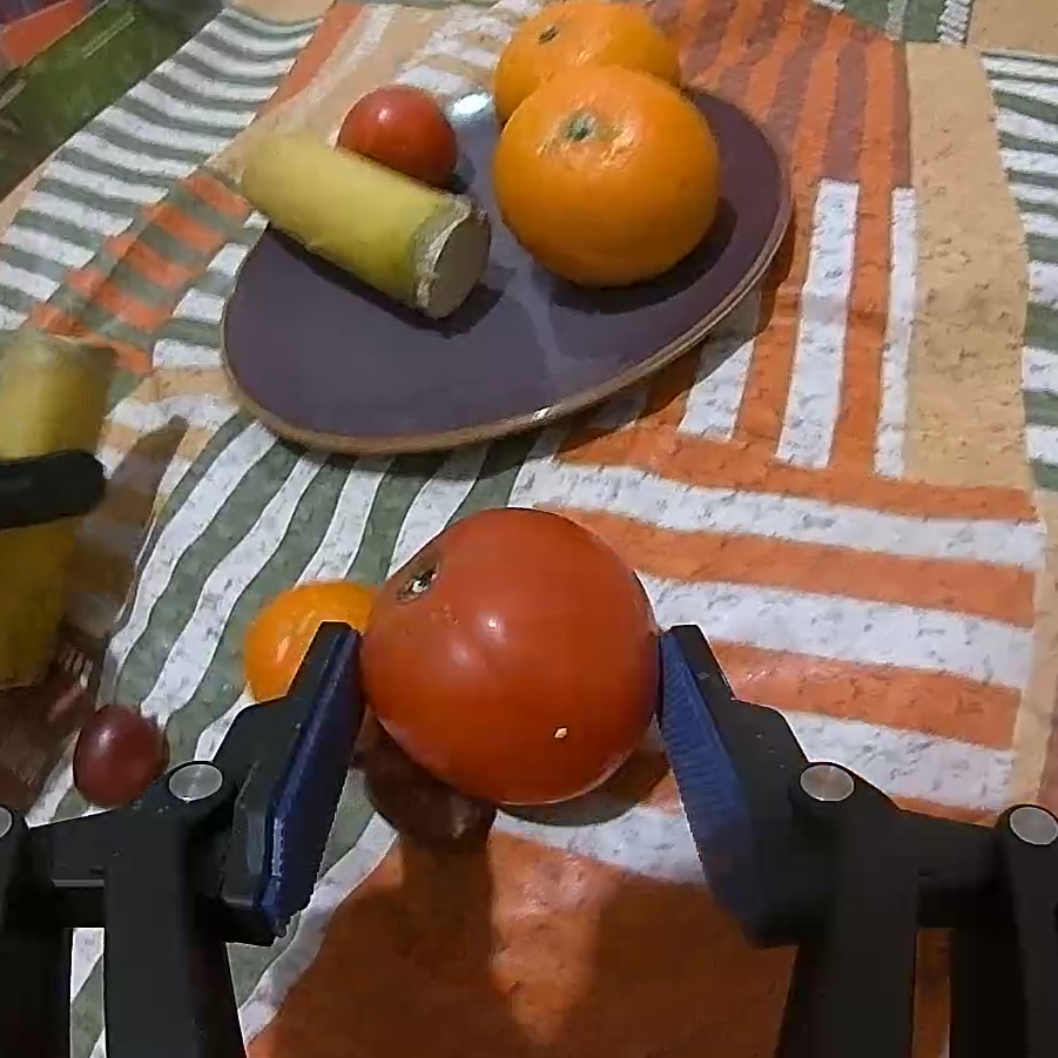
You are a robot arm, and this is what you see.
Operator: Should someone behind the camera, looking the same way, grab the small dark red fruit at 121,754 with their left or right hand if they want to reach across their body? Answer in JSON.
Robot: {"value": "right"}
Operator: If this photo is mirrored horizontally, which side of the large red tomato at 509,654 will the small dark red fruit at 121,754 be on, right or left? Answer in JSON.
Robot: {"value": "right"}
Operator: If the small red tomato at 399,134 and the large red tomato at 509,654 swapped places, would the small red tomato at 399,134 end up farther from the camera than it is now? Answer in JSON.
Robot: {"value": "no"}
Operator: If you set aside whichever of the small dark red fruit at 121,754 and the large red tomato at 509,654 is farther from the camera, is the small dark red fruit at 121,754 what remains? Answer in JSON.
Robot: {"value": "no"}
